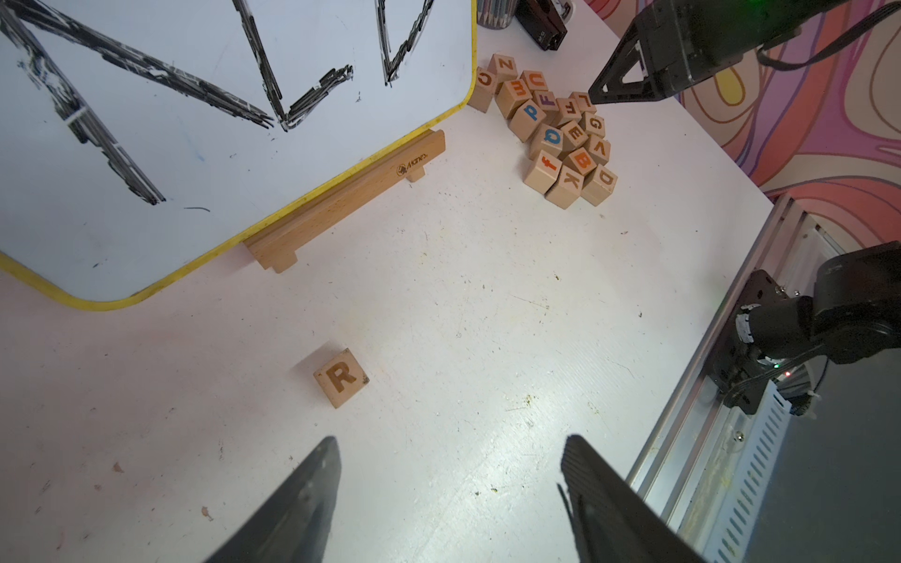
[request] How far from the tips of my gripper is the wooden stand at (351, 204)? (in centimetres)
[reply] 21.3
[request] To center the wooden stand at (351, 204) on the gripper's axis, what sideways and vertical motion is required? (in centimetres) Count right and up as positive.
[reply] [-8.2, 2.0]
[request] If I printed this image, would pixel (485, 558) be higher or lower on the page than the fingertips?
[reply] lower
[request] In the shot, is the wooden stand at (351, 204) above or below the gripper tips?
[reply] above
